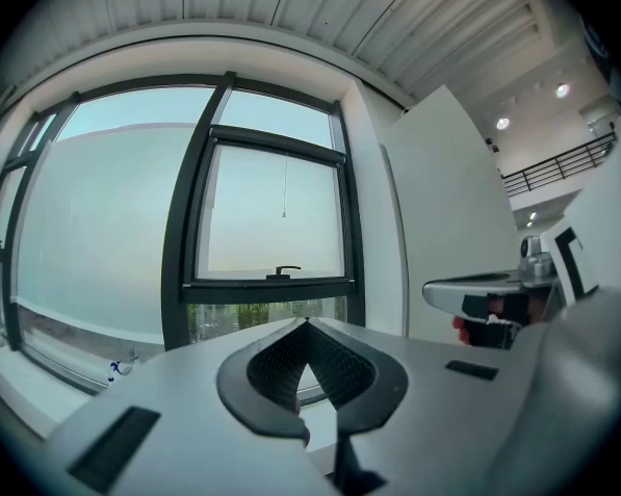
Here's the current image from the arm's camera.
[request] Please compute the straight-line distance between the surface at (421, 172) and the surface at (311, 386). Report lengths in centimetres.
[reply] 120.0 cm
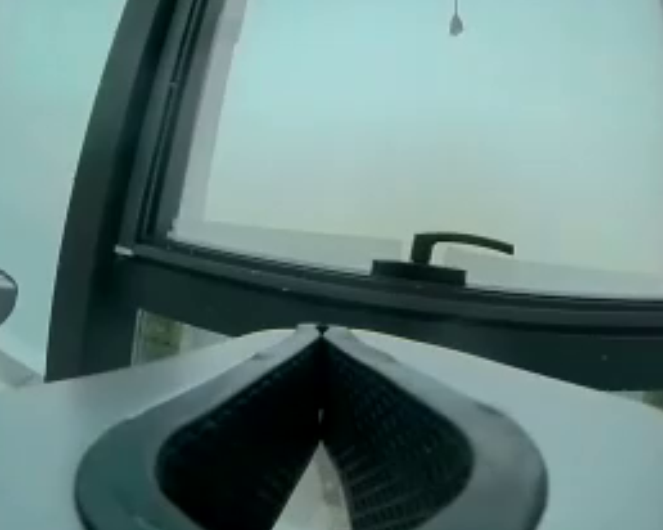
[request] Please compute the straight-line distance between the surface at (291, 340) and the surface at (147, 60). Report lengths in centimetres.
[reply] 56.2 cm
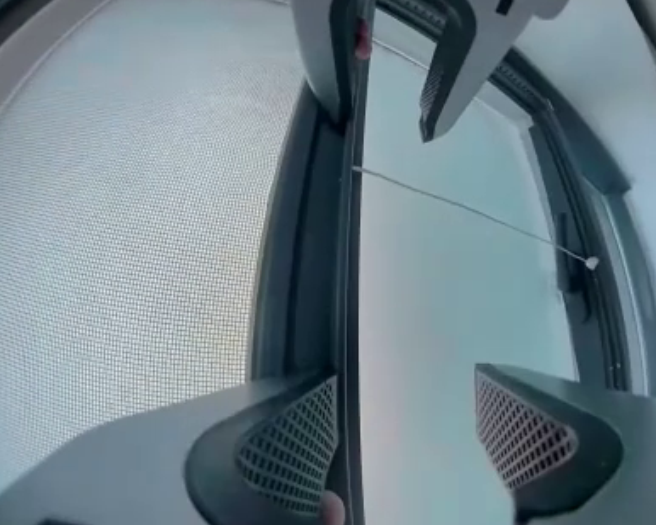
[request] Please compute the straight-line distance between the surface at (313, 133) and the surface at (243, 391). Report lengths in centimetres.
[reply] 12.2 cm
